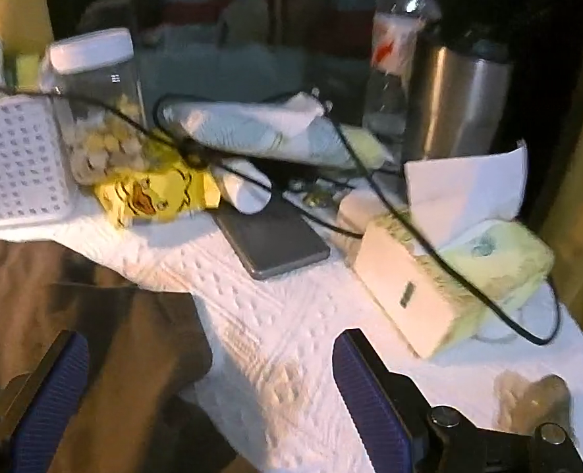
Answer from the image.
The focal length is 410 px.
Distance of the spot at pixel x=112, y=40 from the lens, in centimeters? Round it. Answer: 25
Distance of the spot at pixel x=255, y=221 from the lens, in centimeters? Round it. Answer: 31
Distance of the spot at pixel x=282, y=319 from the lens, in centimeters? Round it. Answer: 25
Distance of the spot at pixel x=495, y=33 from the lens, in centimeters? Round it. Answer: 27
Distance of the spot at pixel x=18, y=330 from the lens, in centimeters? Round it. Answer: 20
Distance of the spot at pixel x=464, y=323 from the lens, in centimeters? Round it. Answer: 22
